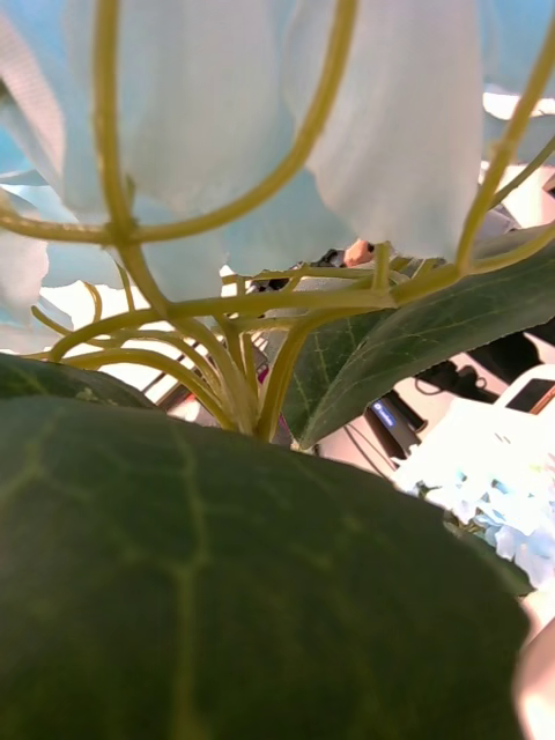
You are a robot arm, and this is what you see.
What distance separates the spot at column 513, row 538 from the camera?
17.8 inches
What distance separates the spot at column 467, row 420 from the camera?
24.8 inches
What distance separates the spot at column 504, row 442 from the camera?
22.2 inches
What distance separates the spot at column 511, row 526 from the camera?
18.3 inches
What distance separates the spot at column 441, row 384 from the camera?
39.5 inches
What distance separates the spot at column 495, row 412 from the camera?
21.1 inches
